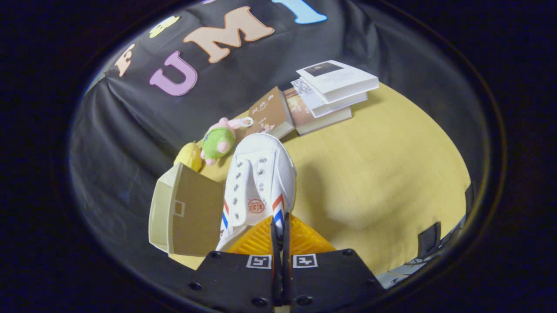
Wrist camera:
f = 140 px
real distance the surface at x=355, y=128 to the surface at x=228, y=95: 70.4 cm.
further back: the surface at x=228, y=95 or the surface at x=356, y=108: The surface at x=228, y=95.
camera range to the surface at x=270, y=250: 8.1 cm.
